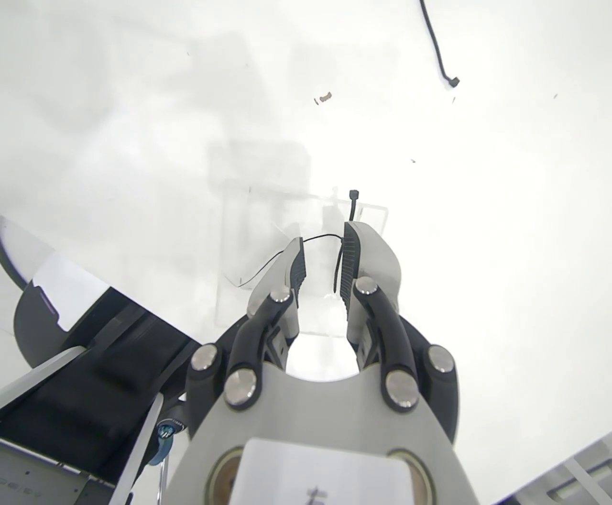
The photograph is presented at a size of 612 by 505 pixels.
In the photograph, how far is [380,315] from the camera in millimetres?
75

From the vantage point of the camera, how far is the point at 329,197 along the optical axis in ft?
0.529

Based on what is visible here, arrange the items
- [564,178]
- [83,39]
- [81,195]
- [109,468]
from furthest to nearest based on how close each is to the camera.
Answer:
[109,468] > [564,178] > [81,195] > [83,39]

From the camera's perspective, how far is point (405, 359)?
6.3 cm

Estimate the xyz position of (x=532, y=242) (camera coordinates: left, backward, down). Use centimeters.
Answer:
(-18.2, -18.6, 0.5)

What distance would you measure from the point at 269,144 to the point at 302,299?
124mm

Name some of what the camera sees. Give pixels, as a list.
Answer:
- zip tie (353, 203)

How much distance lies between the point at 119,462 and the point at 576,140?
736 mm

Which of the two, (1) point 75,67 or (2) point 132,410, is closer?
(1) point 75,67

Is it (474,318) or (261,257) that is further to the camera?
(474,318)

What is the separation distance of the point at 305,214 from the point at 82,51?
0.535 feet

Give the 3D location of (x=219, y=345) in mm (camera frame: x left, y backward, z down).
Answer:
(36, -72, 37)

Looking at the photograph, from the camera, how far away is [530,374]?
0.754 feet

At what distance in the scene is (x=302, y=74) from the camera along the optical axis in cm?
13.8

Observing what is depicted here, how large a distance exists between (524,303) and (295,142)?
0.254 m

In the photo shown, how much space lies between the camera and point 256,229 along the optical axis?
0.535 feet

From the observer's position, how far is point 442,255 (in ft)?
0.599

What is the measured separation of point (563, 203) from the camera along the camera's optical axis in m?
0.178
